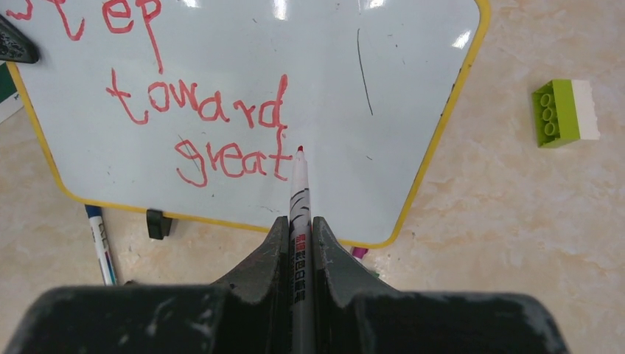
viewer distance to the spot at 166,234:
30 centimetres
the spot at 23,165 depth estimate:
32 centimetres
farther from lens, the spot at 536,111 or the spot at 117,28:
the spot at 536,111
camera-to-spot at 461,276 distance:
31 centimetres
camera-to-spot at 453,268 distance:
31 centimetres
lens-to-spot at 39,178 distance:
32 centimetres
